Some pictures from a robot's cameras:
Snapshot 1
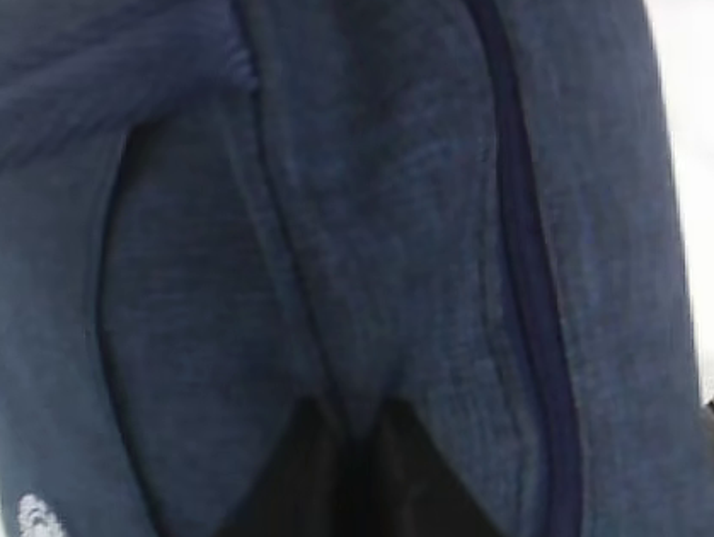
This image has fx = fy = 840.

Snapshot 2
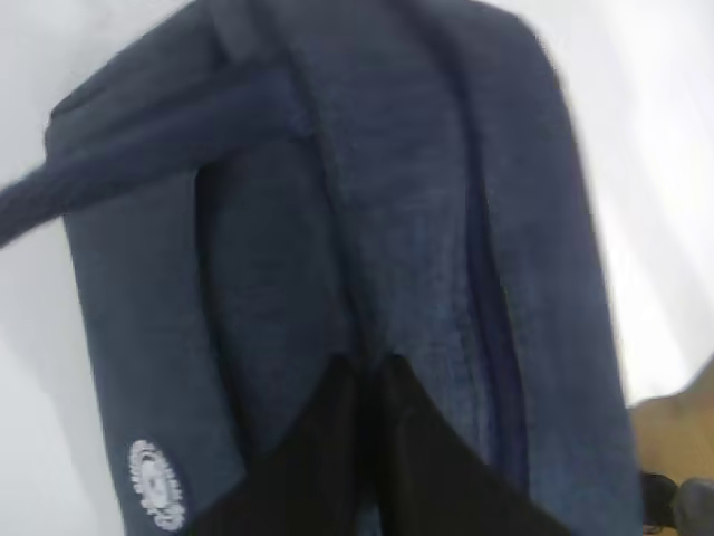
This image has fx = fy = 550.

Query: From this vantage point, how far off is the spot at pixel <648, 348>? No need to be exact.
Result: 17 inches.
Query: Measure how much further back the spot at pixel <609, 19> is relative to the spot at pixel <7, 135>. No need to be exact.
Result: 8 inches.
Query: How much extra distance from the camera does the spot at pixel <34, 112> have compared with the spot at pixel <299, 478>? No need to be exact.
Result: 7 inches.
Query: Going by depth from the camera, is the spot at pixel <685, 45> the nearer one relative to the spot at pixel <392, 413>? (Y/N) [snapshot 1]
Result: N.
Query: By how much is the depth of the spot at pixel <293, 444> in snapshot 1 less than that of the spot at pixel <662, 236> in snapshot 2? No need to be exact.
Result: 13 inches.
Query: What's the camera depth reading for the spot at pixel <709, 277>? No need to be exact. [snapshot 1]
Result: 18 inches.
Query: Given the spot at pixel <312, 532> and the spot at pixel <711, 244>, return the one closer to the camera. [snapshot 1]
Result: The spot at pixel <312, 532>.
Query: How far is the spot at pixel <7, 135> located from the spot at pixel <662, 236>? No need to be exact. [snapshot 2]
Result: 18 inches.
